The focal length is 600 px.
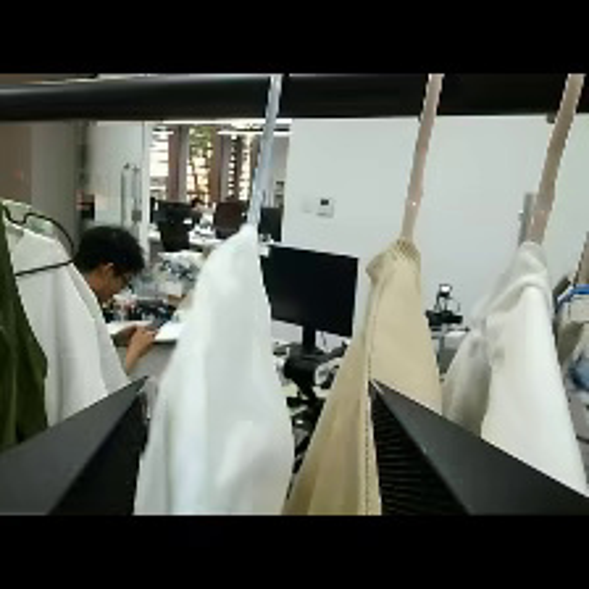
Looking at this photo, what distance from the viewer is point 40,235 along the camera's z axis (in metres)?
0.738
